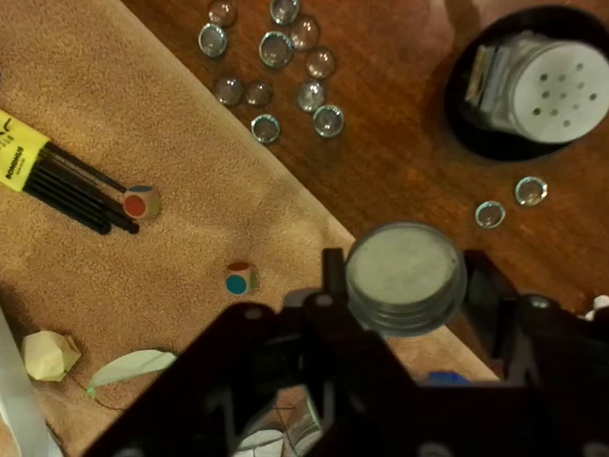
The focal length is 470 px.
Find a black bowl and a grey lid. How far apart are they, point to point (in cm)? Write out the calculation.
Black bowl: at (458, 118), depth ≈ 27.3 cm
Grey lid: at (401, 263), depth ≈ 17.3 cm
Offset across the image ≈ 9.4 cm
Depth offset = 27.3 − 17.3 = 10.0 cm
Total distance = √(offset across the image² + depth offset²) = √(9.4² + 10.0²) = 13.7 cm
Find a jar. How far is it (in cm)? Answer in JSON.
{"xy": [564, 92], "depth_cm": 19.4}
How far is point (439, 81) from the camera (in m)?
0.30
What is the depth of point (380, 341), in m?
0.10
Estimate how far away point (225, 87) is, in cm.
31.4
